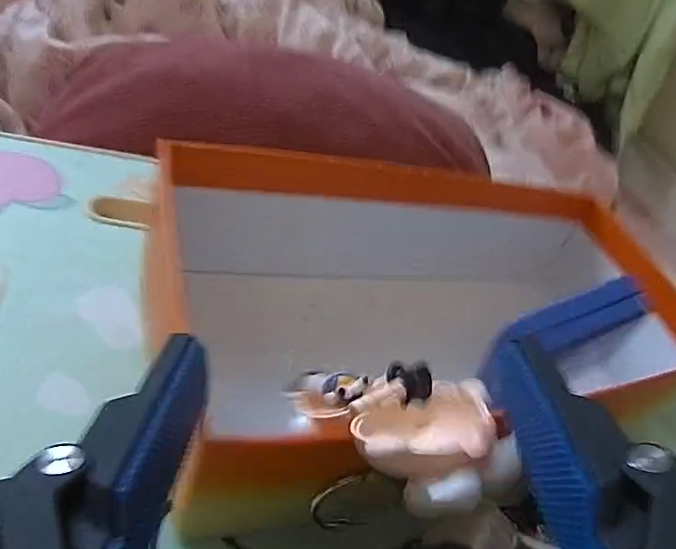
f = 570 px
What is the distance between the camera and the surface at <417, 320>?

26.9 cm

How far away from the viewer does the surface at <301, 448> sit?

13.0 cm

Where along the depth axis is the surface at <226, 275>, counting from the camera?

24.5 cm

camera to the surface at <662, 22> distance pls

88.9 cm

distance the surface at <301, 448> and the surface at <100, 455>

6.0 cm

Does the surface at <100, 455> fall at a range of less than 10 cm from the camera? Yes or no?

yes

